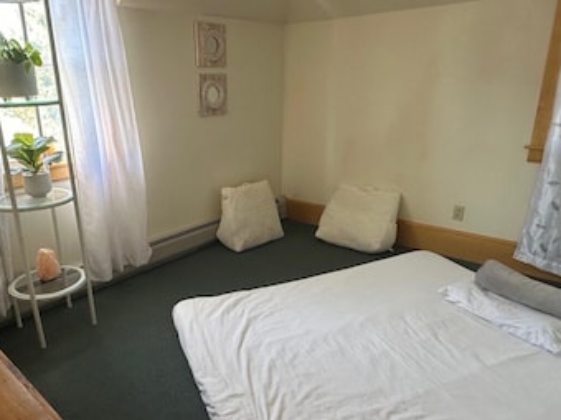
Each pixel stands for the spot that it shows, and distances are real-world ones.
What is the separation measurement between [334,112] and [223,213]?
4.19 feet

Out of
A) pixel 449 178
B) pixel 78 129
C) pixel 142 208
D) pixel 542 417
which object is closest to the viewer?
pixel 542 417

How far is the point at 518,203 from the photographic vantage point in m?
3.00

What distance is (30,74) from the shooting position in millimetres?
1825

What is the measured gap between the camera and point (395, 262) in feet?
8.68

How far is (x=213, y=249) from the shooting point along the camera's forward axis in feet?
10.8

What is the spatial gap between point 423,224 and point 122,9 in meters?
2.61

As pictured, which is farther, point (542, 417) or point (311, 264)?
point (311, 264)

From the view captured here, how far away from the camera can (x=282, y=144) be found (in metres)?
4.01

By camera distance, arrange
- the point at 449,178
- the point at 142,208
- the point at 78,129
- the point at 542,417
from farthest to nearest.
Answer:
the point at 449,178
the point at 142,208
the point at 78,129
the point at 542,417

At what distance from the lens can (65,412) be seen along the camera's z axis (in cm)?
160

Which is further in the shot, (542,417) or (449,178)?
(449,178)

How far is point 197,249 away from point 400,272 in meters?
1.54

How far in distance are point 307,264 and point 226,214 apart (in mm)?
755

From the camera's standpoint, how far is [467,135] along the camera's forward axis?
122 inches

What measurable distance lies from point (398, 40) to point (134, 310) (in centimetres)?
266

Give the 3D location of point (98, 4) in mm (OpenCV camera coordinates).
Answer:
(-1045, -1162, 2296)

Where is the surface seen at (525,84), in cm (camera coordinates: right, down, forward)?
(149, -77, 285)

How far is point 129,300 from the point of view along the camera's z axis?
248 centimetres

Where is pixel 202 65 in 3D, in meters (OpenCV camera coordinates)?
(-0.60, -1.07, 3.08)

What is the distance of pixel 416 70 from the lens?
322 centimetres

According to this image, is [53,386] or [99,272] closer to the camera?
[53,386]

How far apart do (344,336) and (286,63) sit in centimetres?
270
